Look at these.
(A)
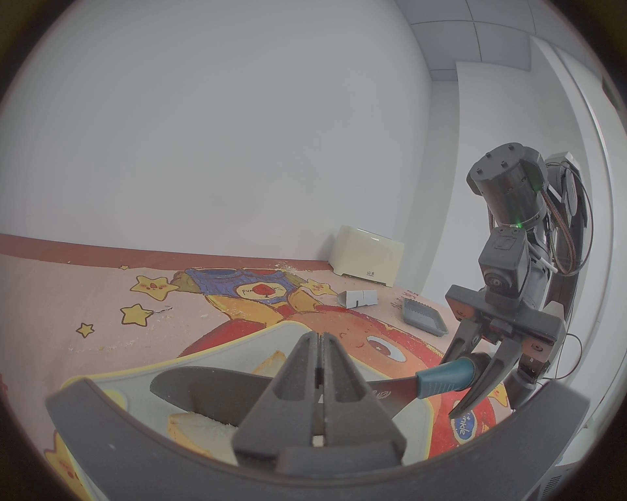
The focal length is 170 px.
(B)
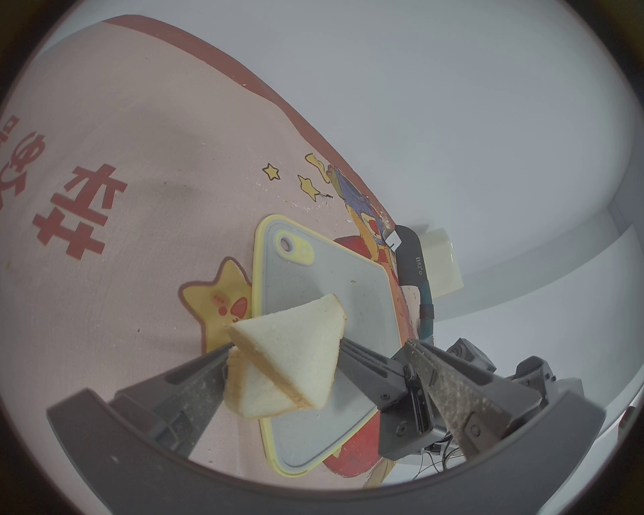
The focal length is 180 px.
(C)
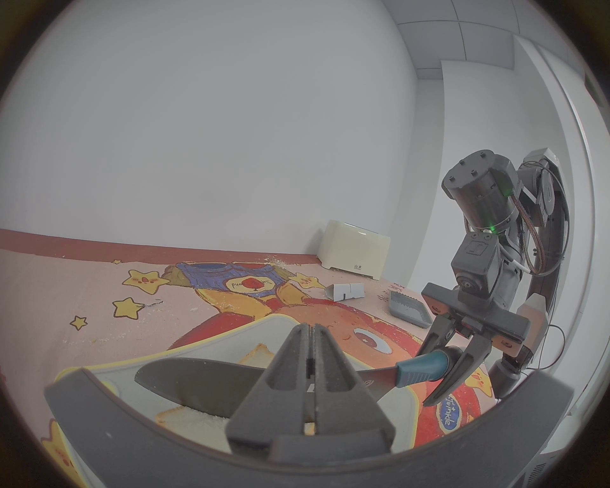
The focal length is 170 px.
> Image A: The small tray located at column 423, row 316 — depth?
Its depth is about 35.0 cm.
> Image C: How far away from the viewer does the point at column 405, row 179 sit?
Depth: 114.1 cm.
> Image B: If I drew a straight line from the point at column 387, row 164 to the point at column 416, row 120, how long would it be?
About 13.5 cm apart.
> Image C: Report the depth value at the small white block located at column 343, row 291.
It's 32.3 cm away.
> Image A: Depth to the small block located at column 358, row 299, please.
I'd estimate 32.6 cm.
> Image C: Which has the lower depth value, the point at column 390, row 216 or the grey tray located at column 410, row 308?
It's the grey tray located at column 410, row 308.
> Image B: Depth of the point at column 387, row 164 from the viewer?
Around 40.3 cm.
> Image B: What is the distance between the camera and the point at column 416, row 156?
36.7 cm.
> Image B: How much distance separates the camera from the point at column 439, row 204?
50.9 cm, roughly.
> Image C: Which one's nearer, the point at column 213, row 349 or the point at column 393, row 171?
The point at column 213, row 349 is closer.
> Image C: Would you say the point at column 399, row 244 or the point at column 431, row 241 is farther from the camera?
The farther one is the point at column 399, row 244.
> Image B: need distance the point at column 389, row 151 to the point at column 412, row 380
The distance is about 44.8 cm.
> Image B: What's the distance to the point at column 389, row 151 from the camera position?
36.8 cm from the camera.
